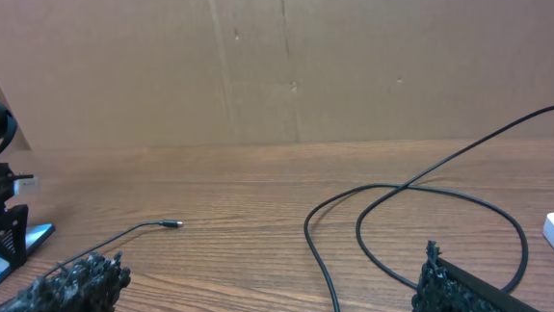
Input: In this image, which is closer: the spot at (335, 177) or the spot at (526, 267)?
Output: spot at (526, 267)
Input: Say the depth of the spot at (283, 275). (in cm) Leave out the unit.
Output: 33.5
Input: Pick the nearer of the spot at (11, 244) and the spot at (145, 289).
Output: spot at (145, 289)
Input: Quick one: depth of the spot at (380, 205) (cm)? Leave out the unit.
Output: 42.2
